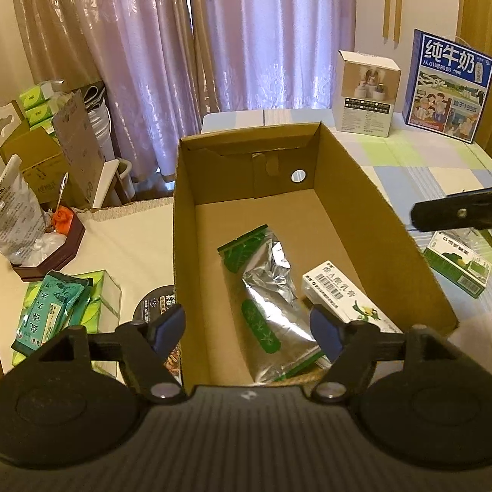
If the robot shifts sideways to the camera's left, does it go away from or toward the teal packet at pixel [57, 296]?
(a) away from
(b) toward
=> b
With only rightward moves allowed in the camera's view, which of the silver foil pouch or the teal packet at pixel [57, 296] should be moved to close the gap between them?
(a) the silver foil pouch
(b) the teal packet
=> b
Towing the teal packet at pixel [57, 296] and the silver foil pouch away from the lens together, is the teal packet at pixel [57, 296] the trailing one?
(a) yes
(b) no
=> b
